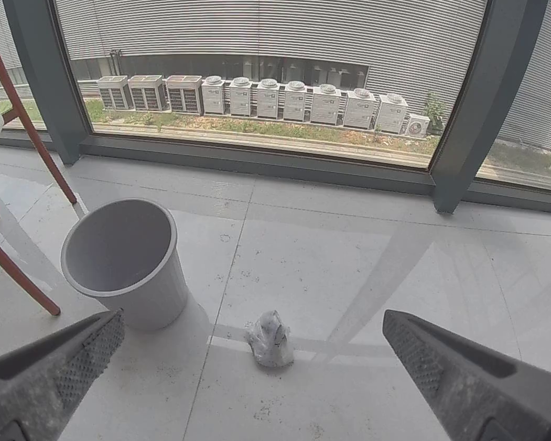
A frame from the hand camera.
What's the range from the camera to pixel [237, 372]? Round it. about 53 centimeters
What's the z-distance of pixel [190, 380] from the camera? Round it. about 51 centimeters
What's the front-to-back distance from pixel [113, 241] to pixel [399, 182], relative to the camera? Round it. about 34 centimeters
